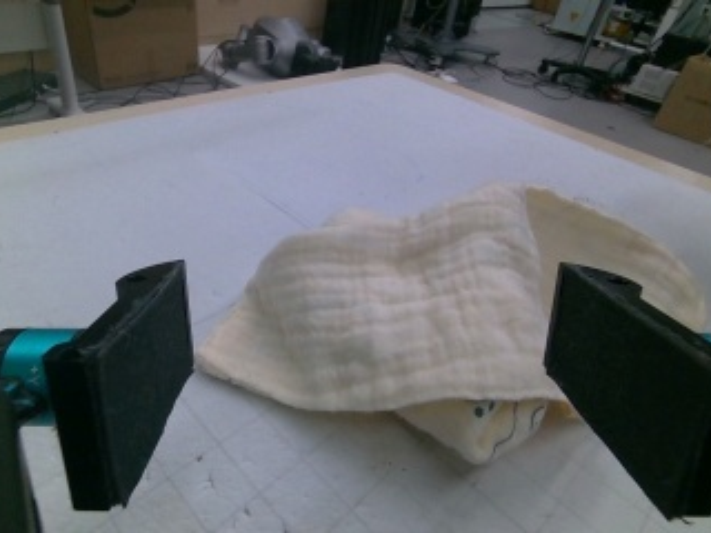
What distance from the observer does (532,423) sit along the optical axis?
175 millimetres

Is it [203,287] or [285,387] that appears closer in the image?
[285,387]

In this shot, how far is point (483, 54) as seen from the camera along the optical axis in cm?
343.0

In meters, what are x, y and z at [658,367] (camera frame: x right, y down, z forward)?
(0.044, 0.015, 0.074)

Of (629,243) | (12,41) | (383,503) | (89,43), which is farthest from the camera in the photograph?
(89,43)

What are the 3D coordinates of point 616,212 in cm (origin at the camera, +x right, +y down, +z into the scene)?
(19.1, -4.0, 36.8)

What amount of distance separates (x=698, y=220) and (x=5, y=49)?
1895 millimetres

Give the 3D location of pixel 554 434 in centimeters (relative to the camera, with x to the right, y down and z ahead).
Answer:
(7.9, 6.7, 19.7)

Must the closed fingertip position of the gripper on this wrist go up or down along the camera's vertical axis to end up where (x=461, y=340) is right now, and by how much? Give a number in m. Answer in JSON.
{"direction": "down", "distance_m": 0.019}

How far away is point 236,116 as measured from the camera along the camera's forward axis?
1.337 feet

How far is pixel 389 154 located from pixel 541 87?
3097 millimetres

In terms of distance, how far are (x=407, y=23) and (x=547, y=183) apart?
3748 millimetres

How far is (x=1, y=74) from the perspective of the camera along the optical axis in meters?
1.92

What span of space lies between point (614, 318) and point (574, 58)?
4342 mm

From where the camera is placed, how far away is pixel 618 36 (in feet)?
12.89

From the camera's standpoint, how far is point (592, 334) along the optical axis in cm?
8.9

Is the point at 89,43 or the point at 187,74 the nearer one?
the point at 89,43

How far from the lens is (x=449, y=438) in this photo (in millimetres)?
168

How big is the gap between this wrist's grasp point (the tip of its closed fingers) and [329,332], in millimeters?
72

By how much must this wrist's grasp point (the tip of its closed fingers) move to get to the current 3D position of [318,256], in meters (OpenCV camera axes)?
(-0.017, -0.010, 0.080)

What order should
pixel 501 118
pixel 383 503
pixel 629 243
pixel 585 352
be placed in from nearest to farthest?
1. pixel 585 352
2. pixel 383 503
3. pixel 629 243
4. pixel 501 118

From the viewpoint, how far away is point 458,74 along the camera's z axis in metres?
3.07

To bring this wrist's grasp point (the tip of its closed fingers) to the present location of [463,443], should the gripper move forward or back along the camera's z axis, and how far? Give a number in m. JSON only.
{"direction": "forward", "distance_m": 0.052}

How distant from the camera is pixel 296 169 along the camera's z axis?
34.4 cm

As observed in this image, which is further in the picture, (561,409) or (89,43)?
(89,43)

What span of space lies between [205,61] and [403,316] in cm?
261.1

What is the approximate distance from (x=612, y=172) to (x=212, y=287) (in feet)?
1.18
